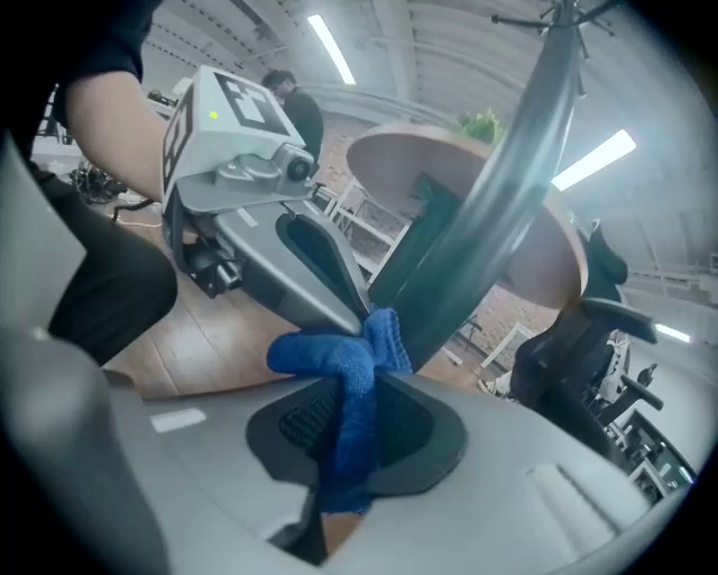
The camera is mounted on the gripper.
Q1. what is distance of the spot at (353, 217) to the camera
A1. Approximately 219.8 cm.

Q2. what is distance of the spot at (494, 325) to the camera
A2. Approximately 244.7 cm.

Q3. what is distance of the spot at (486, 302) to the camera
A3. Approximately 244.2 cm.

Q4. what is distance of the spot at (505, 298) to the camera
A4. Approximately 233.0 cm.

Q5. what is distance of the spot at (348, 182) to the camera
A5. Approximately 277.6 cm.

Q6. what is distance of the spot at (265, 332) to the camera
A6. Approximately 60.0 cm.

